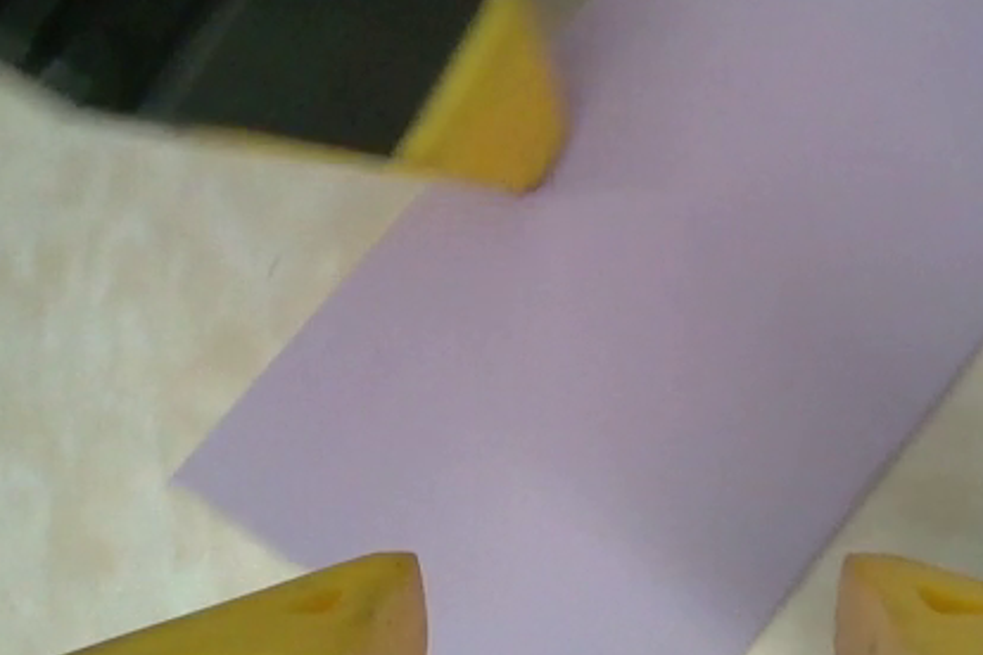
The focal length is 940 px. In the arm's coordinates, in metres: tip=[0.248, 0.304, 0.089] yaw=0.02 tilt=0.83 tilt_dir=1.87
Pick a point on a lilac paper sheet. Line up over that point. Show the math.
Lilac paper sheet: at (613, 392)
Where the gripper would land: (762, 592)
Error right in the image ≈ -0.026 m
Error up in the image ≈ 0.037 m
Image right, in the arm's axes = (cos(yaw), sin(yaw)) = (cos(0.02), sin(0.02)) = (1.000, 0.020)
Image up, in the arm's axes = (-sin(yaw), cos(yaw)) = (-0.020, 1.000)
Move = error right * image right + error up * image up = -0.026 * (1.000, 0.020) + 0.037 * (-0.020, 1.000) = (-0.027, 0.036) m
Goal = tip + move = (0.248, 0.304) + (-0.027, 0.036) = (0.221, 0.340) m
Length of the move = sqrt((-0.027)^2 + 0.036^2) = 0.045 m
Lined up already (within 0.02 m)? 0.045 >= 0.02, so no
